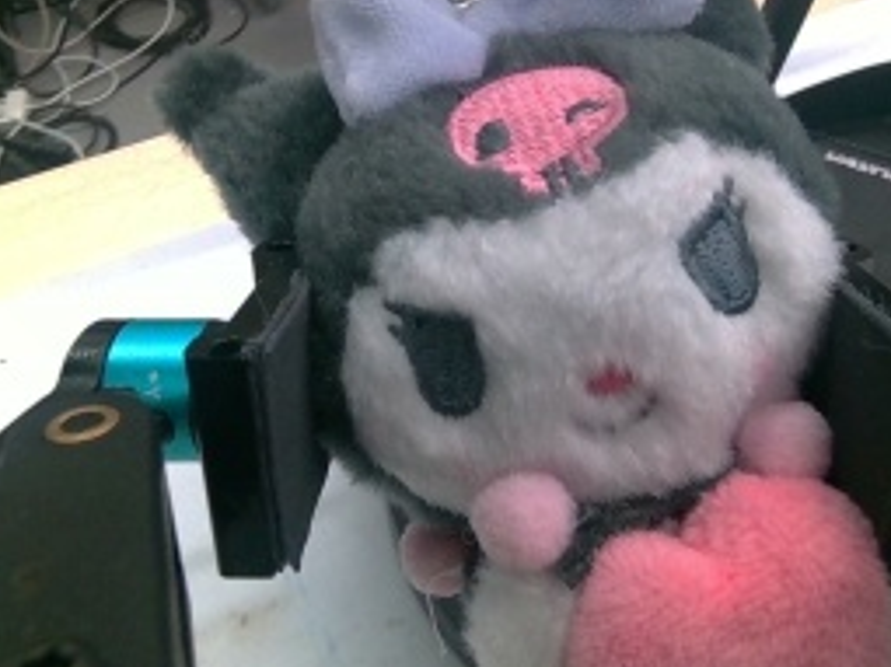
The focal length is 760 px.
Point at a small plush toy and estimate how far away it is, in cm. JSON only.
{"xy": [532, 176], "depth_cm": 8.2}
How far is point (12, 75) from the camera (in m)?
1.203
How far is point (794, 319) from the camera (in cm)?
8.7
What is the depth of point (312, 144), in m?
0.102
